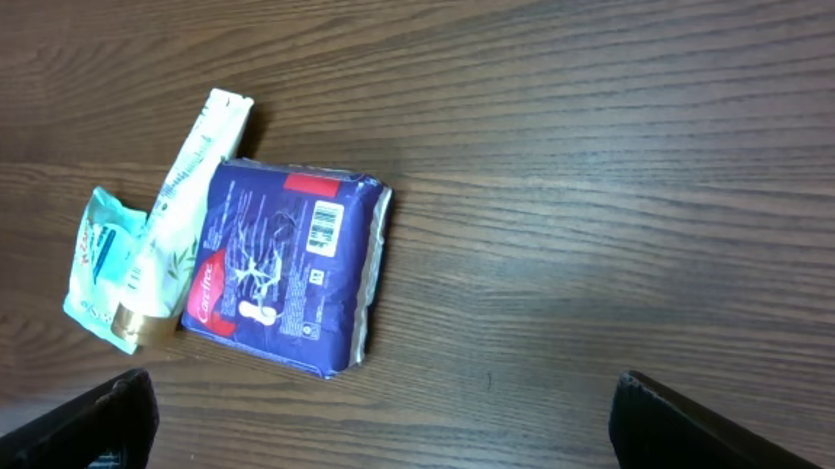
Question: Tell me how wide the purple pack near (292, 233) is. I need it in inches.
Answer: 4.9 in.

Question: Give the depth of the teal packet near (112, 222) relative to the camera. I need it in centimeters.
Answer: 40.3 cm.

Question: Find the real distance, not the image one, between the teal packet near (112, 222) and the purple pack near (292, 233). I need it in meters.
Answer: 0.204 m.

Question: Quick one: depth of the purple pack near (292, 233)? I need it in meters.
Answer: 0.298 m.

